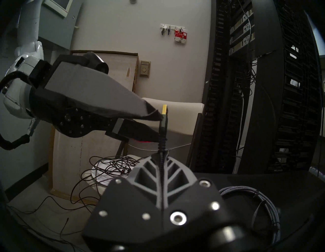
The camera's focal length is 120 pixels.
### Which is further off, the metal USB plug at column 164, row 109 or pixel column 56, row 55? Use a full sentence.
Checking the metal USB plug at column 164, row 109 against pixel column 56, row 55, the farther from the camera turns out to be pixel column 56, row 55.

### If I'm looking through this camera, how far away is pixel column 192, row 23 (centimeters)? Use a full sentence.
The distance between the lens and pixel column 192, row 23 is 100.2 centimeters.

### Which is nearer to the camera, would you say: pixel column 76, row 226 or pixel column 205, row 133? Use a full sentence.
The nearer to the camera, of pixel column 76, row 226 and pixel column 205, row 133, is pixel column 76, row 226.

